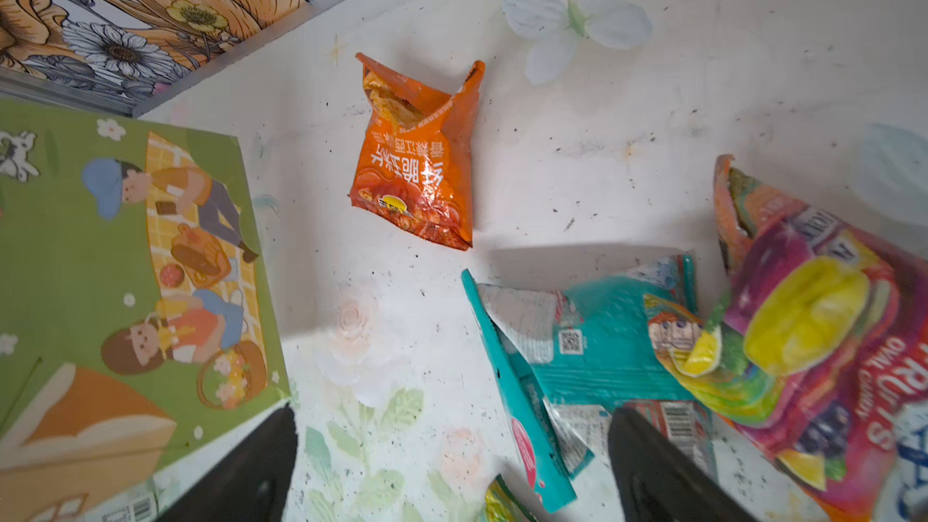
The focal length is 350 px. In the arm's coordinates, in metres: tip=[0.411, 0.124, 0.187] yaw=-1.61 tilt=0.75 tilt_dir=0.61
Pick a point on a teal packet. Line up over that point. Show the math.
Teal packet: at (575, 364)
Spot straight below the gripper: (548, 346)
Gap right in the picture ≈ 0.013 m
Gap up in the picture ≈ -0.007 m
Picture right, in the arm's axes = (cos(yaw), sin(yaw)) = (cos(-1.61), sin(-1.61)) = (-0.039, -0.999)
Picture up, in the arm's axes = (-sin(yaw), cos(yaw)) = (0.999, -0.039)
Move = gap right * picture right + gap up * picture up = 0.013 * (-0.039, -0.999) + (-0.007) * (0.999, -0.039) = (-0.007, -0.013) m
Target = tip + move = (0.411, 0.124) + (-0.007, -0.013) = (0.404, 0.111) m
Distance to move = sqrt((-0.007)^2 + (-0.013)^2) = 0.015 m
Lined up before moving (within 0.02 m)? 0.015 < 0.02, so yes
